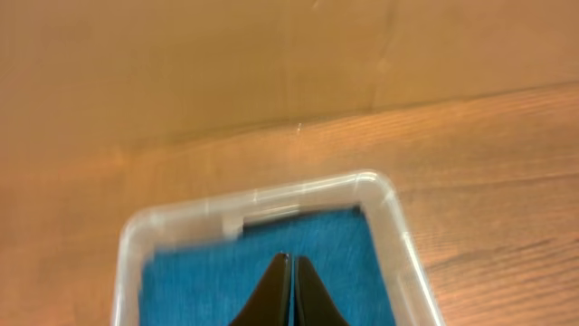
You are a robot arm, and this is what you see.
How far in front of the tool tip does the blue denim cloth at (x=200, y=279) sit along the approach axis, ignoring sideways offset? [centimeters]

Something like 12.8 cm.

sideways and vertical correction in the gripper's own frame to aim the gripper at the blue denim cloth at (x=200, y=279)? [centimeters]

It's 8.4 cm to the left and 14.6 cm down.

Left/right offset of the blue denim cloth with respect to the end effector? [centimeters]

Around 8.4 cm to the left.

